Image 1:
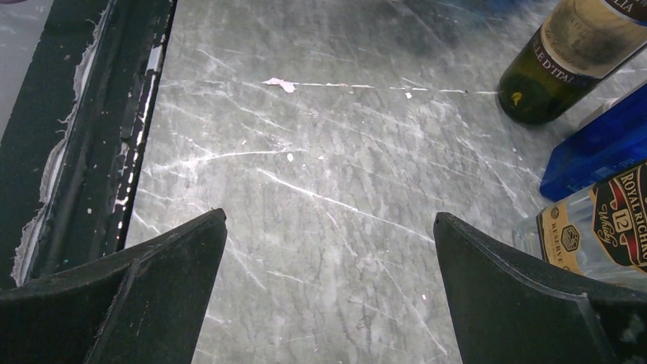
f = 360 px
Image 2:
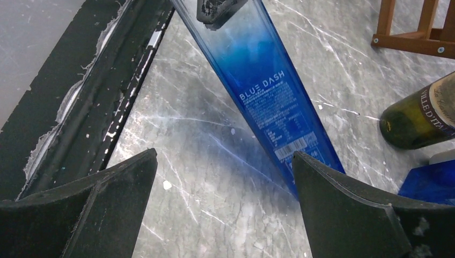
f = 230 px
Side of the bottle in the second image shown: right.
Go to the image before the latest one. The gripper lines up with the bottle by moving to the right.
